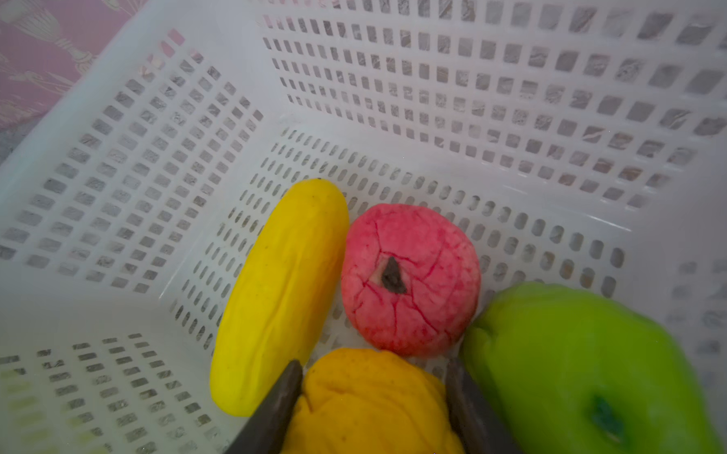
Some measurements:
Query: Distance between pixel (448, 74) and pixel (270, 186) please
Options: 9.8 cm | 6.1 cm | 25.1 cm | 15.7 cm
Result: 15.7 cm
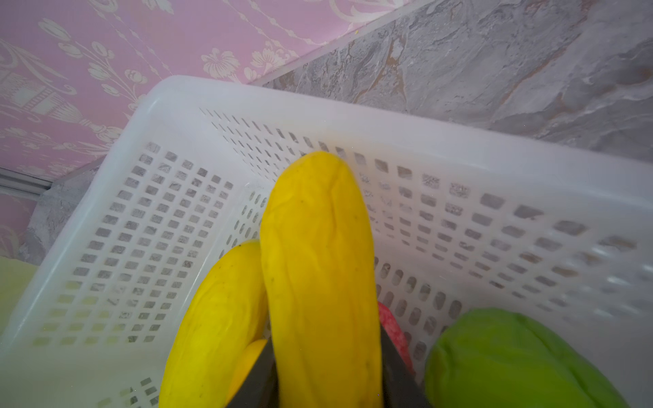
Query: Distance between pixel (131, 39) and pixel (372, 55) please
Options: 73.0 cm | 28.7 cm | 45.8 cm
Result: 28.7 cm
